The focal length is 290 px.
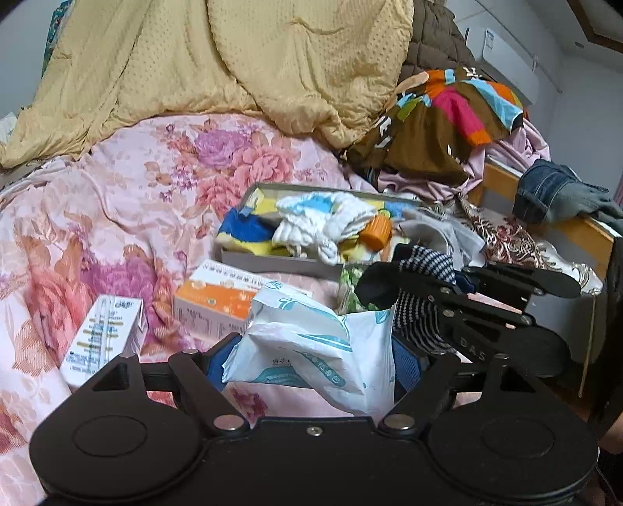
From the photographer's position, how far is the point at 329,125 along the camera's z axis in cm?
68.6

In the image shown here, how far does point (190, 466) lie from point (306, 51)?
1.062 meters

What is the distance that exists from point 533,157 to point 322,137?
2.044ft

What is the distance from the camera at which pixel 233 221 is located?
16.52 inches

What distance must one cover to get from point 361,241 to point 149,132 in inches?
20.77

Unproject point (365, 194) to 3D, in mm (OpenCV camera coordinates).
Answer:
(101, -152, 571)

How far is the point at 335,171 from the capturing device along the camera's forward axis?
701 millimetres

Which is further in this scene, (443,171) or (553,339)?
(443,171)

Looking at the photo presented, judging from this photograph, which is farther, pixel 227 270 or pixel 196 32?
pixel 196 32

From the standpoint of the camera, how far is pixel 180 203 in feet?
1.614

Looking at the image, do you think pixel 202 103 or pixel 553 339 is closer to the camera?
pixel 553 339

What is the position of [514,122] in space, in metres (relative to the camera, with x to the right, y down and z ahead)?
(0.481, -0.354, 0.514)

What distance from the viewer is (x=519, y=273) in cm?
18.4

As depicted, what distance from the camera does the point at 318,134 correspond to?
0.715 meters

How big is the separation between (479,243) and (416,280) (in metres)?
0.257

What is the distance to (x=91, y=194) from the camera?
1.158 feet

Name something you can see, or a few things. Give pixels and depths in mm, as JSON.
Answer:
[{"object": "grey tray", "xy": [273, 266], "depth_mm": 365}, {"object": "orange box", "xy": [210, 306], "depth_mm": 248}, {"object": "yellow quilt", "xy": [234, 58], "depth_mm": 653}, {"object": "white carton", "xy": [103, 337], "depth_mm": 191}]

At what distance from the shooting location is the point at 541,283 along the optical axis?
16.6 centimetres
